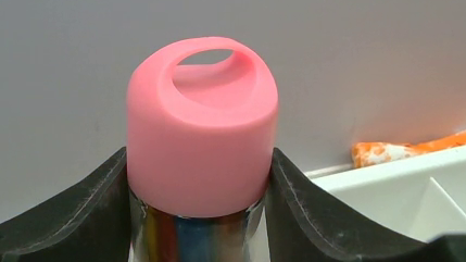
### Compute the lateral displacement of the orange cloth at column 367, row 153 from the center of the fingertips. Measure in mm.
190 millimeters right.

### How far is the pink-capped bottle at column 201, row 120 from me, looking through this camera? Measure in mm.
102 millimeters.

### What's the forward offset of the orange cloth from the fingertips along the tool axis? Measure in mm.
210 millimeters.

